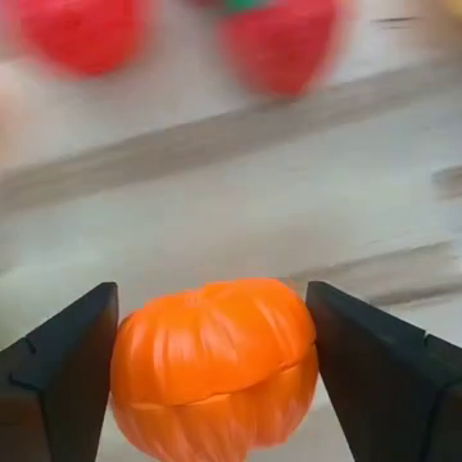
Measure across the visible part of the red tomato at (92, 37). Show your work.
Actual span: about 4.4 cm
Edge pixels: (22, 37), (143, 37)
Apparent span = 143 - 22 = 121 px
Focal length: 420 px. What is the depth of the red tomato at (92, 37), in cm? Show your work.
Distance from the camera = focal length * actual span / apparent span = 420 * 4.4 / 121 = 15.3 cm
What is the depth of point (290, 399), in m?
0.090
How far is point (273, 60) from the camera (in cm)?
14.1
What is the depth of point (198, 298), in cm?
9.8
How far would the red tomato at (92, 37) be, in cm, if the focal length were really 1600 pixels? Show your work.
Distance from the camera = focal length * actual span / apparent span = 1600 * 4.4 / 121 = 58.2 cm
